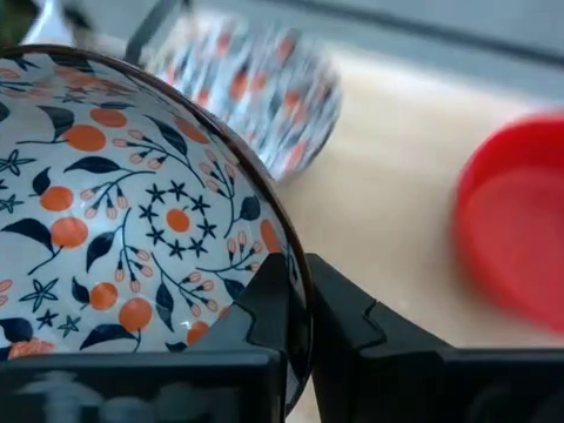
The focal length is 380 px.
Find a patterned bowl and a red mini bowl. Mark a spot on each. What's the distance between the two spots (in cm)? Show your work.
Patterned bowl: pixel (106, 223), depth ≈ 15.1 cm
Red mini bowl: pixel (550, 206), depth ≈ 23.1 cm
Difference in the image plane ≈ 23.7 cm
Depth difference = 23.1 - 15.1 = 8.0 cm
Straight-line distance = sqrt(difference in the image plane^2 + depth difference^2) = sqrt(23.7^2 + 8.0^2) = 25.0 cm
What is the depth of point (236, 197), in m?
0.127
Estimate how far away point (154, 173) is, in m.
0.139
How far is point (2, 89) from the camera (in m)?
0.121
